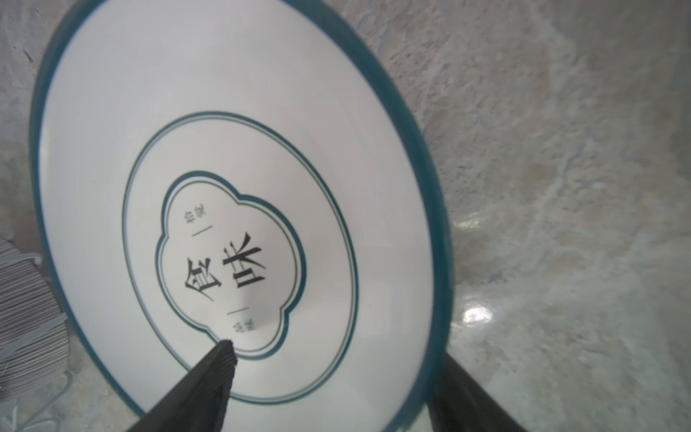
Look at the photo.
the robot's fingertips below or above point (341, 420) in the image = Above.
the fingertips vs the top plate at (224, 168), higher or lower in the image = Lower.
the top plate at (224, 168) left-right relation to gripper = Left.
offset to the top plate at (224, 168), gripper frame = Left by 0.040 m; up by 0.060 m; forward by 0.034 m.
